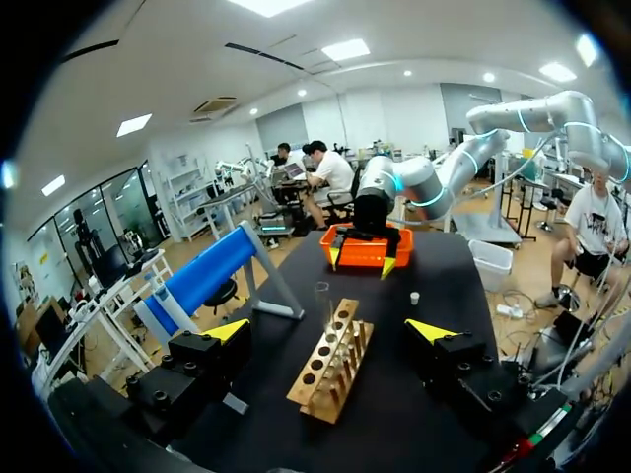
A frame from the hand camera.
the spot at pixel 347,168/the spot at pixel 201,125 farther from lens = spot at pixel 201,125
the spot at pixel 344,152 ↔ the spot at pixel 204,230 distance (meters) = 3.8
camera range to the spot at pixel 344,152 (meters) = 4.6
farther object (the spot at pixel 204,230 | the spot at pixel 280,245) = spot at pixel 204,230
